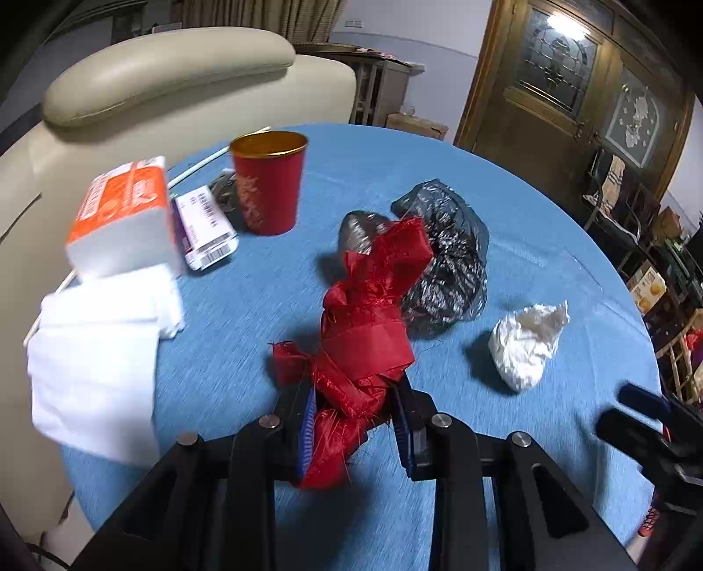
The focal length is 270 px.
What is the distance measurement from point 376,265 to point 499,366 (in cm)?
11.7

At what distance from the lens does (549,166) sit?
178.5 centimetres

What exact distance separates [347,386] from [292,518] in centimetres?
8.5

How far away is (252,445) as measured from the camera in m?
0.066

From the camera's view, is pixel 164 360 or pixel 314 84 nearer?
pixel 164 360

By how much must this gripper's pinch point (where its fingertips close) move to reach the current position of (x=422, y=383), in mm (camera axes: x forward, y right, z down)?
(36, 49, 19)

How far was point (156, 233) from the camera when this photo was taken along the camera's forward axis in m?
0.154

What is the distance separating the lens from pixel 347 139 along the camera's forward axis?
45.5 cm

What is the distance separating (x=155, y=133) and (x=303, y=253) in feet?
1.177

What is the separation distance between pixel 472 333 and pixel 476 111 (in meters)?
2.577

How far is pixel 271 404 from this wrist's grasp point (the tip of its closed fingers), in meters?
0.054

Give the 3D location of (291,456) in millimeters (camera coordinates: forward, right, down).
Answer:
(68, -17, 45)

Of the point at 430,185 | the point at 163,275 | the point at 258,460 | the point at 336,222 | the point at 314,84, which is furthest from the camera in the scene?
the point at 314,84

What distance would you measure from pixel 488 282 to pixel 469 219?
80mm

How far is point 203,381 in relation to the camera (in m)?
0.147

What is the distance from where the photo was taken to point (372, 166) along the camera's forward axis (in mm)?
377

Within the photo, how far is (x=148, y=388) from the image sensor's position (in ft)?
0.386

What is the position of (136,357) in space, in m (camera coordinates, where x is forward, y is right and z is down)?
(0.123, -0.128, 0.034)

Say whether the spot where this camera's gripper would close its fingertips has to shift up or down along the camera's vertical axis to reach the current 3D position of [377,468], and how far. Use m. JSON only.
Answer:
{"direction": "down", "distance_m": 0.058}

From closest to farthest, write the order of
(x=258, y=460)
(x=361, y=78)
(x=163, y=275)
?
(x=258, y=460) → (x=163, y=275) → (x=361, y=78)

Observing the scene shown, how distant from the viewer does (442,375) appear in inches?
6.74

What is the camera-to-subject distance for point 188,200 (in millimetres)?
237

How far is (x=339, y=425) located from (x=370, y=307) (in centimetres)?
5.0

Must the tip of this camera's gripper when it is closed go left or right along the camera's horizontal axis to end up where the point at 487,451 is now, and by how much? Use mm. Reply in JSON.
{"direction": "right", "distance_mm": 43}

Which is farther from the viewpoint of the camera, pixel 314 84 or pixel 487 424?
pixel 314 84

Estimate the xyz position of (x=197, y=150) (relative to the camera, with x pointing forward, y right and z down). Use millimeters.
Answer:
(382, -277, -276)
